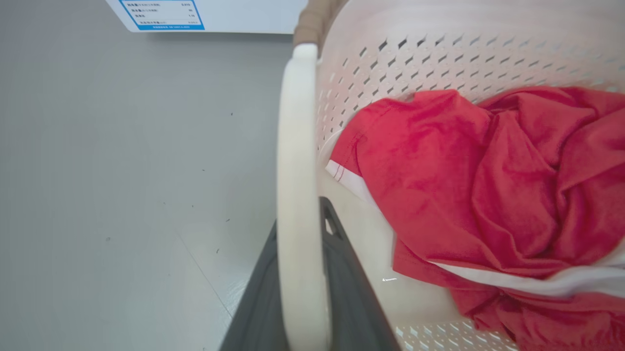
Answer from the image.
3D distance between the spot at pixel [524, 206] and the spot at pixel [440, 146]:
3 in
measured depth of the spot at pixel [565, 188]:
6 in
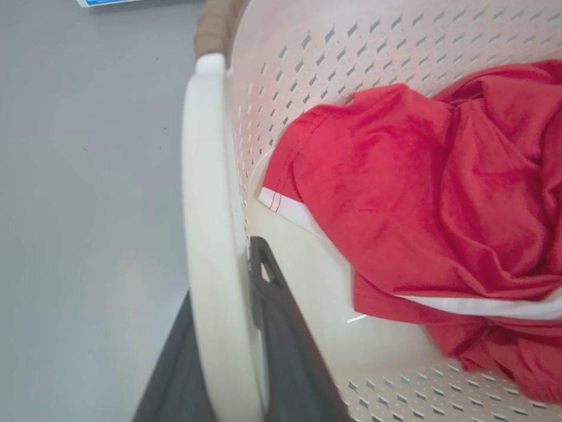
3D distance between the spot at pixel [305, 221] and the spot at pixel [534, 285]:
5 in
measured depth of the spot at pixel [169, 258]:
9 in
